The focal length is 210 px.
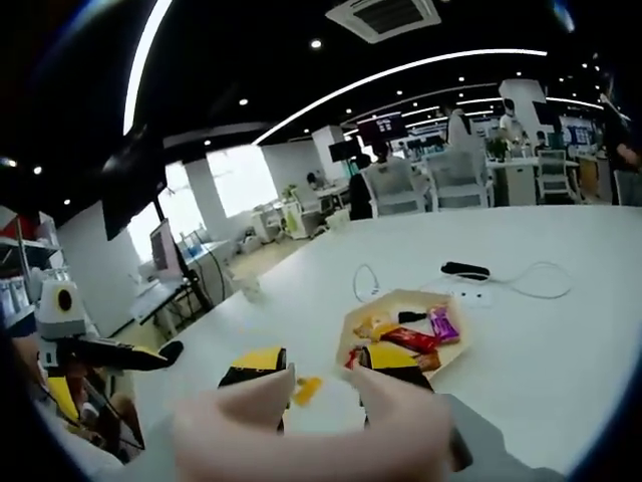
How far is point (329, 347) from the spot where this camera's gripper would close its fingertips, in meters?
0.244

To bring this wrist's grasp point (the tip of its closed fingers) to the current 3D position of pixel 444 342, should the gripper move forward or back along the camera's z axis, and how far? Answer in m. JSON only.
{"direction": "forward", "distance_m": 0.121}

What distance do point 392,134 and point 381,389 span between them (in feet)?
9.019

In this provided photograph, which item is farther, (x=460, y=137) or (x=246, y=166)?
(x=246, y=166)

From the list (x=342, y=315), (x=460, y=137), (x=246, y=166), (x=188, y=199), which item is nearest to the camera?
(x=342, y=315)

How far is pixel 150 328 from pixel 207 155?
3906mm

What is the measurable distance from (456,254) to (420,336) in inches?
11.97

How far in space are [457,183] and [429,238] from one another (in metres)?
1.148

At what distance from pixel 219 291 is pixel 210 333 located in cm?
184.2

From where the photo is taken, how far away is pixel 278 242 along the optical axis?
4486mm

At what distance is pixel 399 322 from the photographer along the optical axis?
0.330 m

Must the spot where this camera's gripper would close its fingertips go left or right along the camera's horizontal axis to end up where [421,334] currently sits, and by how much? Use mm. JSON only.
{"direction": "right", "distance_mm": 134}

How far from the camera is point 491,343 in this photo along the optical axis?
0.214 metres

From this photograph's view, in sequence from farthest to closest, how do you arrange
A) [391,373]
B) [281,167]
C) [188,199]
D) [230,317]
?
[281,167] > [188,199] > [230,317] > [391,373]

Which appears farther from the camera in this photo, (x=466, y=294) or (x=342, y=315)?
(x=342, y=315)

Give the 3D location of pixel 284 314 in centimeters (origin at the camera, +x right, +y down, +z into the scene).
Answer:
(-9.5, 15.7, 48.4)

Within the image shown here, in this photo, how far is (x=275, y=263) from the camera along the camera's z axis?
3.243 metres

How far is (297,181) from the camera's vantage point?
5.844 metres

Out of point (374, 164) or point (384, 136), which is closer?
point (374, 164)

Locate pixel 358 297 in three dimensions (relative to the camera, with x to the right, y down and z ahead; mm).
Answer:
(76, 108, 458)

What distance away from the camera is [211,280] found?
204.2 centimetres

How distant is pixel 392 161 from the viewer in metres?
1.669

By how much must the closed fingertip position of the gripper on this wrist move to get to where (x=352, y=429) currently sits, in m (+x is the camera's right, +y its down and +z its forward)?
(0.023, 0.163, 0.059)

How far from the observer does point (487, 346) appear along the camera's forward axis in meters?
0.214

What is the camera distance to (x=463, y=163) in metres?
1.241

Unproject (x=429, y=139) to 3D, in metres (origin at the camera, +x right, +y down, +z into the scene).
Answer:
(2.970, -3.089, 4.851)

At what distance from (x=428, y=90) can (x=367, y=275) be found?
18.379ft
